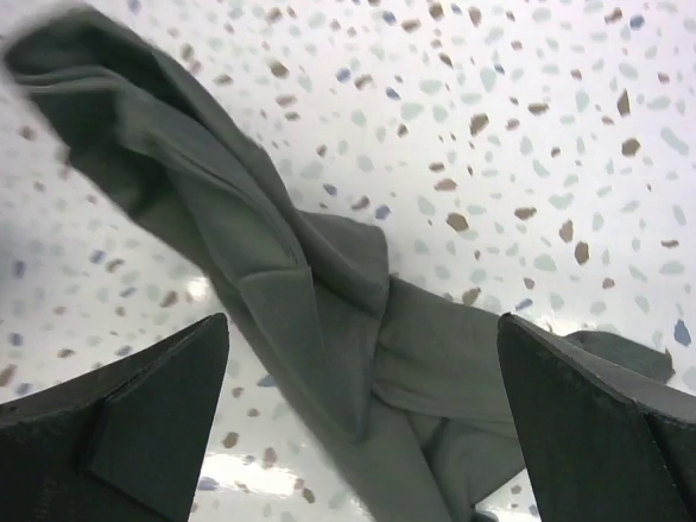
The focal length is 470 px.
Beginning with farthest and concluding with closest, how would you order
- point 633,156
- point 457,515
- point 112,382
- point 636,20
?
point 636,20 → point 633,156 → point 457,515 → point 112,382

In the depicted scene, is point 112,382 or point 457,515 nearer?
point 112,382

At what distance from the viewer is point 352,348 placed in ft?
1.27

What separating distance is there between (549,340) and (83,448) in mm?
101

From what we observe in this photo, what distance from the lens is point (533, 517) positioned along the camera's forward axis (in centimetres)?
36.1

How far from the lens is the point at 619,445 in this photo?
0.250 ft

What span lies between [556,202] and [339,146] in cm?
21.4

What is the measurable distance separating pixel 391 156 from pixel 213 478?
1.110 feet

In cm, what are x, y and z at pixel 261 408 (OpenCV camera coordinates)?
(-7.7, 13.2, 41.8)

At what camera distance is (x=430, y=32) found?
48.3cm

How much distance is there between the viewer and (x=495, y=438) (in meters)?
0.37

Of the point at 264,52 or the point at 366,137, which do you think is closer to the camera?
the point at 366,137

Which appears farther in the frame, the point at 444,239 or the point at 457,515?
the point at 444,239

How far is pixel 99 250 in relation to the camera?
485 mm

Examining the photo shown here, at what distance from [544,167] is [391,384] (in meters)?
0.24

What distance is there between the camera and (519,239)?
41.7 centimetres

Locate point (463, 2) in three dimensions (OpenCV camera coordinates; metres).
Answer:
(0.121, -0.269, 0.486)

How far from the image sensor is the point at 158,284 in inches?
18.29

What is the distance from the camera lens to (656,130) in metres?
0.42

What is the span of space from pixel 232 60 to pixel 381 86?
0.17 m

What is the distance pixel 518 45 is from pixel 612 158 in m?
0.15

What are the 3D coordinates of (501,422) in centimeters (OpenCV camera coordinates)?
(12.5, 13.1, 37.1)

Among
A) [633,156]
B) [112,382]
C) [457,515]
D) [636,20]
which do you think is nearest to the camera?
[112,382]
